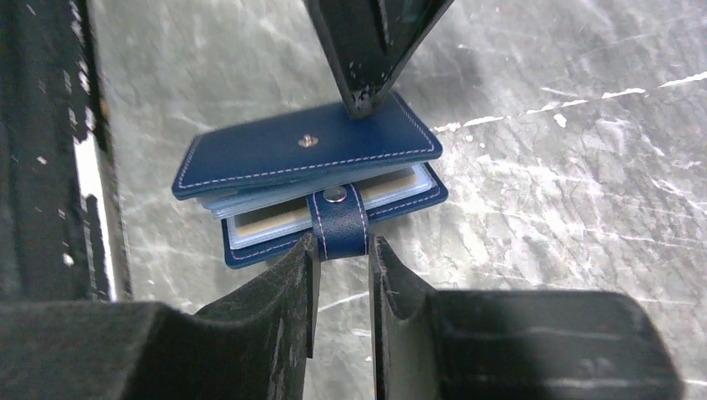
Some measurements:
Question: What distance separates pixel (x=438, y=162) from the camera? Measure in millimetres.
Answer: 208 millimetres from the camera.

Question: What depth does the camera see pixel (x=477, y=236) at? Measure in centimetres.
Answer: Maybe 20.3 centimetres.

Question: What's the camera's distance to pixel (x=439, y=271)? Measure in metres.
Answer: Somewhere near 0.198 metres.

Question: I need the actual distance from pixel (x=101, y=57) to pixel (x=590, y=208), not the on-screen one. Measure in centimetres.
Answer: My estimate is 29.4 centimetres.

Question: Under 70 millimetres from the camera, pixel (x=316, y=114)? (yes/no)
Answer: no

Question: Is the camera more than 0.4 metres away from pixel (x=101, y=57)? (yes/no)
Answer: no

